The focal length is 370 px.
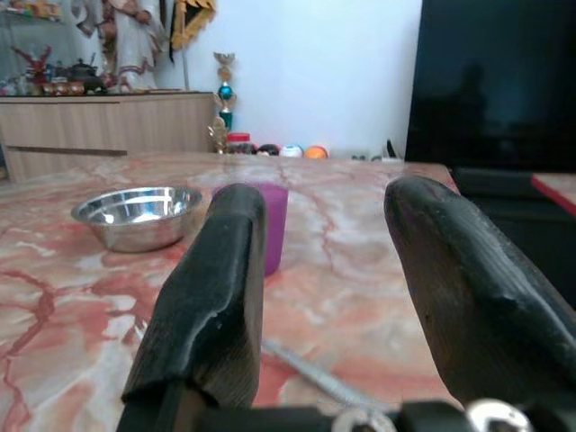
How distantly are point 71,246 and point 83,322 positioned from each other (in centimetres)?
17.0

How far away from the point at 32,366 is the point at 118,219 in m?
0.234

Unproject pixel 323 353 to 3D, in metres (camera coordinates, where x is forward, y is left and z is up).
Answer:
(0.259, -0.025, -0.102)

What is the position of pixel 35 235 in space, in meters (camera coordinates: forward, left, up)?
(0.460, 0.322, -0.032)

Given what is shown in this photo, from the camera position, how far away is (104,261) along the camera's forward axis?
1.286 ft

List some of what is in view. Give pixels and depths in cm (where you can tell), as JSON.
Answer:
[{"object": "cutlery handle", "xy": [315, 373], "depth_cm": 24.0}, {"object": "cup", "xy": [272, 226]}, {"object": "bowl", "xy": [138, 215]}]

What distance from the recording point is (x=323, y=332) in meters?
0.283

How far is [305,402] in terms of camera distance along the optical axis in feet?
0.704

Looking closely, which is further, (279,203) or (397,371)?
(279,203)

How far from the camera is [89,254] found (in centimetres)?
40.9

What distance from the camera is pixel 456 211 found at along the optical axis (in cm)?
7.2

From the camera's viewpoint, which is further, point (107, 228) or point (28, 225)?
point (28, 225)

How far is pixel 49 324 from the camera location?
0.290 m

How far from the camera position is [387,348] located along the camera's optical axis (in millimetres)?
265

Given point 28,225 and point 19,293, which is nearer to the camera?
point 19,293

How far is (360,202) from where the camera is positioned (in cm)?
61.5

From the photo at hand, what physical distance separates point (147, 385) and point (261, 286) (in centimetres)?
2.6

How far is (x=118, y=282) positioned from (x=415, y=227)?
33.8cm
